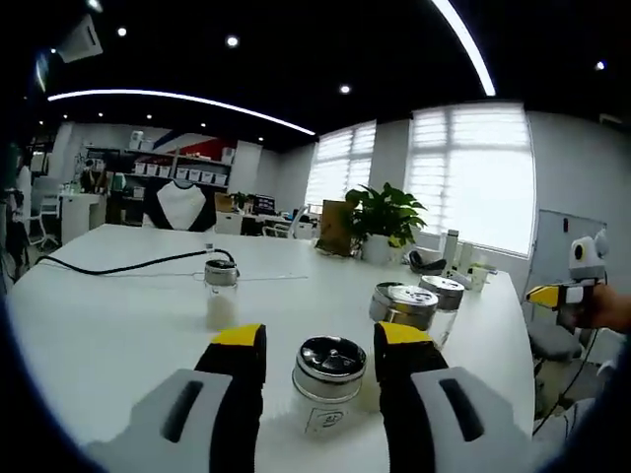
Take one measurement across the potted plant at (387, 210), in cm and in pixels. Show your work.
True span: about 31.6 cm
Endpoints: (354, 238), (409, 193)
Span in the image = sqrt((409 - 354)^2 + (238 - 193)^2) = 71 px
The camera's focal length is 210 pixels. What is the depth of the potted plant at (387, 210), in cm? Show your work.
Distance from the camera = focal length * true span / span in the image = 210 * 31.6 / 71 = 93.5 cm
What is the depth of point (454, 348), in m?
0.248
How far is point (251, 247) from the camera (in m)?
0.776
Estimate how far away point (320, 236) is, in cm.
104.0
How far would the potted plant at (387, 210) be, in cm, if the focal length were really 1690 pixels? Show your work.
Distance from the camera = focal length * true span / span in the image = 1690 * 31.6 / 71 = 752.2 cm
